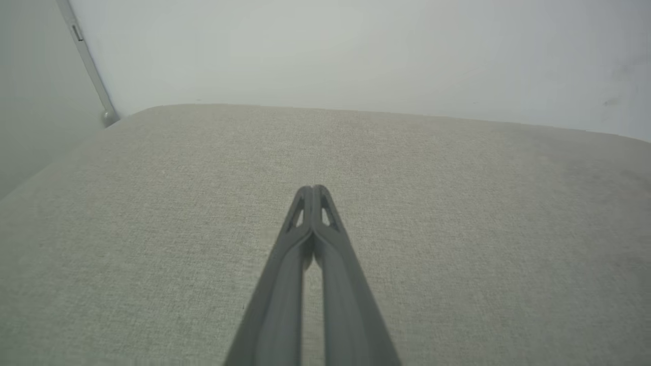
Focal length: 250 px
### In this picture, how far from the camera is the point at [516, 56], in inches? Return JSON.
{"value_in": 22.7}

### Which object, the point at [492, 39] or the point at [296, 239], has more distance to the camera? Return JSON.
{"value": "point at [492, 39]"}

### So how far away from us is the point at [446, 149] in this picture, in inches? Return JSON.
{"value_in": 14.1}

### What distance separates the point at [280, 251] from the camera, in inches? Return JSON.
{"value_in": 2.9}

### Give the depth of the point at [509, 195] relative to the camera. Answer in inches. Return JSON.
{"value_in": 11.1}

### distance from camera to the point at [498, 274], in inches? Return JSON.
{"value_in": 8.2}

